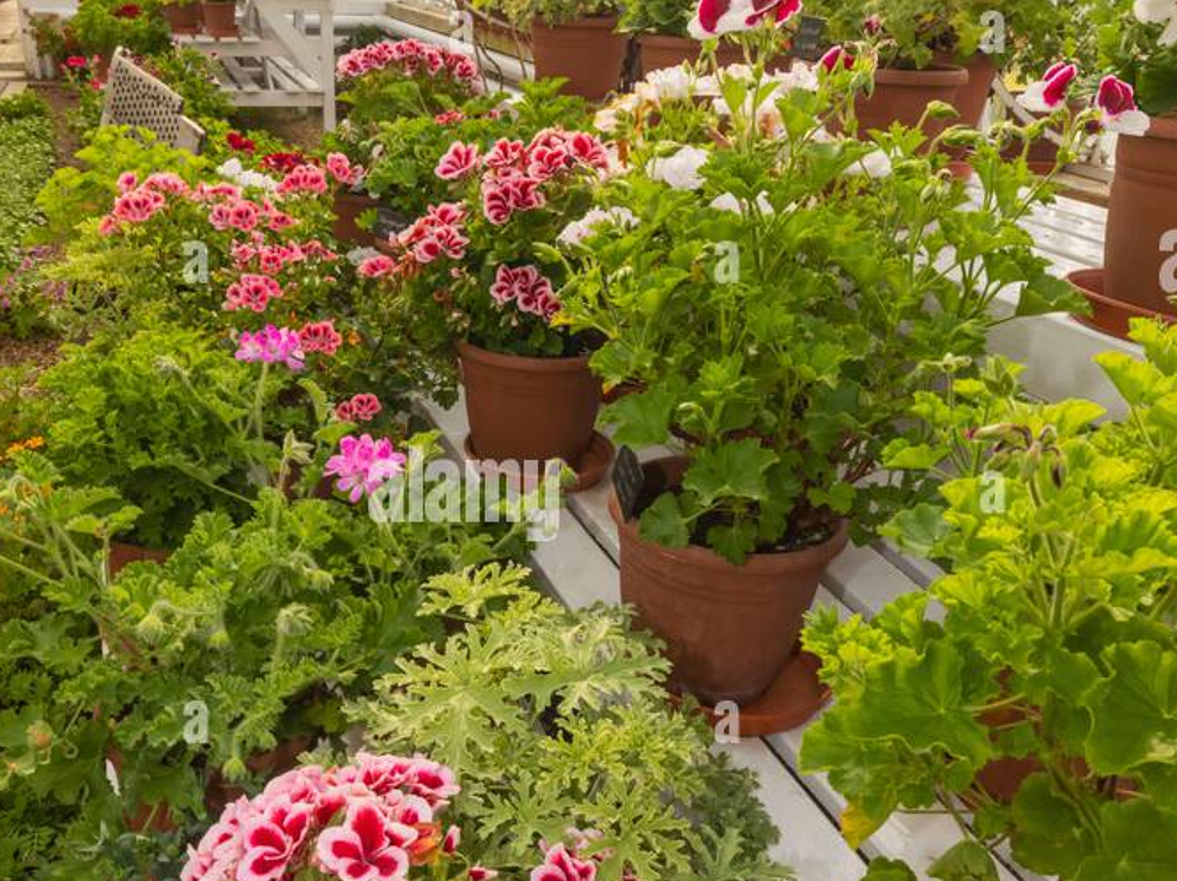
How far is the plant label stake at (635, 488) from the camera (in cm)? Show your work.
Edges: (628, 446), (634, 520)
Actual size ≈ 10.3 cm
Apparent size = √((634 − 628)² + (520 − 446)²) = 74 px
Focal length ≈ 1160 px
Distance from the camera = focal length × actual size / apparent size = 1160 × 10.3 / 74 = 161.5 cm
